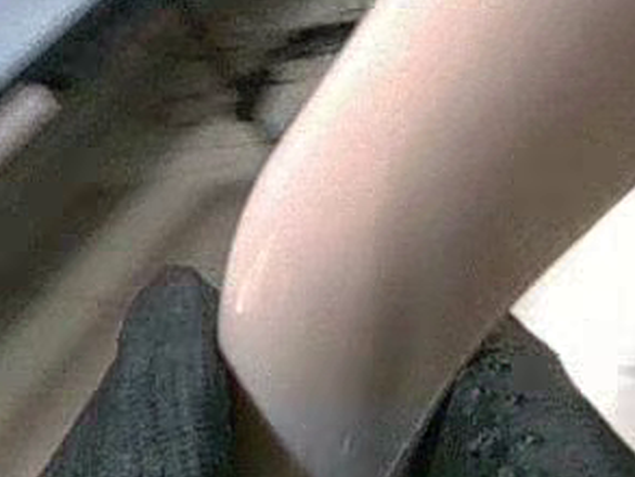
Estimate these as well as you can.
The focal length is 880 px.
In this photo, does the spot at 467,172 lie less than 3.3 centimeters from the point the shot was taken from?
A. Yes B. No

B. No

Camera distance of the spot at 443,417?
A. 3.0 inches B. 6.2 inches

A. 3.0 inches

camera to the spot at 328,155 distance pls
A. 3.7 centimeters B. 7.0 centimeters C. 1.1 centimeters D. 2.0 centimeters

B. 7.0 centimeters

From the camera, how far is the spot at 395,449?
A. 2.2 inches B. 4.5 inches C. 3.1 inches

C. 3.1 inches

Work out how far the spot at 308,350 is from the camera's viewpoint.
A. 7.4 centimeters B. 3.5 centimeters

A. 7.4 centimeters

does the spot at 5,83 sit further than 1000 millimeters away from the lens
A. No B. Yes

A. No

